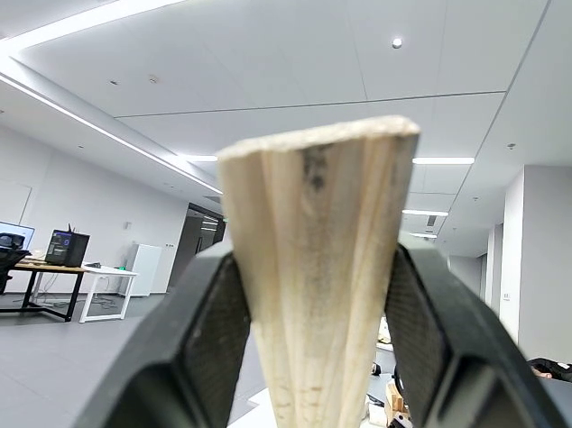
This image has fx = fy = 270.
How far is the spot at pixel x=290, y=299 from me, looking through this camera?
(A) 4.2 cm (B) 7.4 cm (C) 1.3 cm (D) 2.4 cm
B
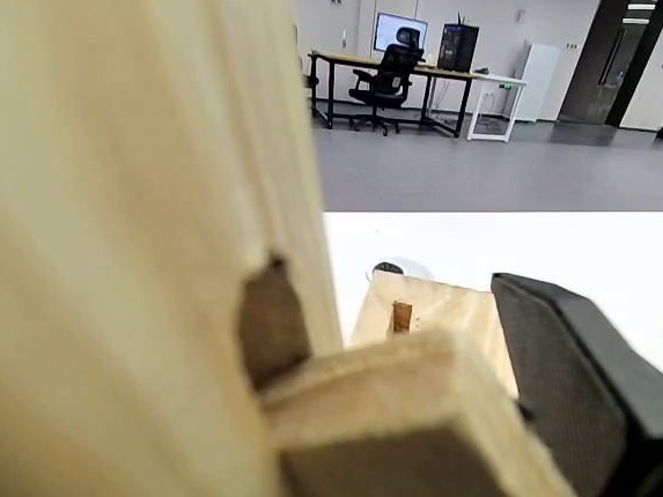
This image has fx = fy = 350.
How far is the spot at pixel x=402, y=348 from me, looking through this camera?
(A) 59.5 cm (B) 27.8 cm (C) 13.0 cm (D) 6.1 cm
D
